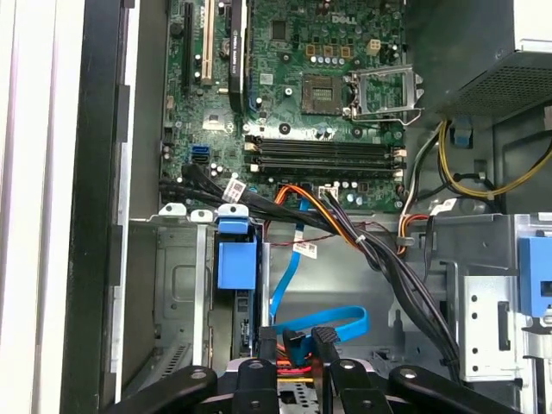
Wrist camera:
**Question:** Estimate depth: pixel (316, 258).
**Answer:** around 14.1 in

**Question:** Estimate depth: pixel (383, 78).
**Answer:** around 14.1 in

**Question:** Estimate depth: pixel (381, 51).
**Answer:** around 14.1 in

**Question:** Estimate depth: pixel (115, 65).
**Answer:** around 7.1 in

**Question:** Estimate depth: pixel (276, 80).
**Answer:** around 13.7 in

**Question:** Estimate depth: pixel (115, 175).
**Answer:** around 7.1 in

